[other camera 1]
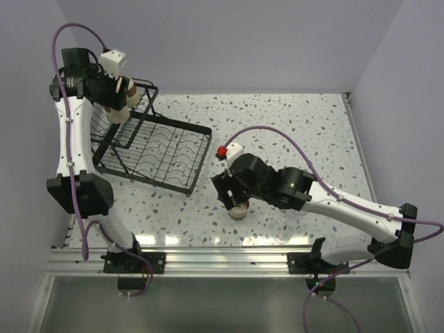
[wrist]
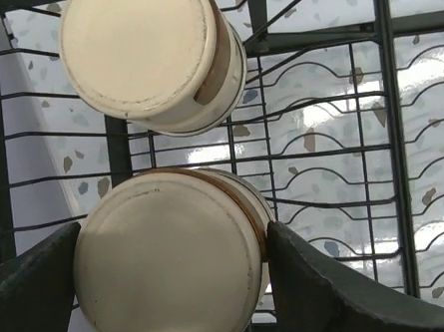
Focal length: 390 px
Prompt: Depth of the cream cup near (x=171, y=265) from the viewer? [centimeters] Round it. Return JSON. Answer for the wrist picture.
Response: {"value_cm": 12}

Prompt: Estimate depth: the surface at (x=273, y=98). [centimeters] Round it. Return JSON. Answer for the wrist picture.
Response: {"value_cm": 40}

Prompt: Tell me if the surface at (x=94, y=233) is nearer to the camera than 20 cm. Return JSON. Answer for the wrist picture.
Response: {"value": true}

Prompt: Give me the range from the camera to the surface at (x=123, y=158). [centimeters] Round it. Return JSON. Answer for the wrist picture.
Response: {"value_cm": 40}

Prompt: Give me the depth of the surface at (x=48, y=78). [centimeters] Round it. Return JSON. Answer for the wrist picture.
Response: {"value_cm": 45}

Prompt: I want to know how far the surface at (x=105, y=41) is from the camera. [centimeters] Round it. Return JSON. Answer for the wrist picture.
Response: {"value_cm": 15}

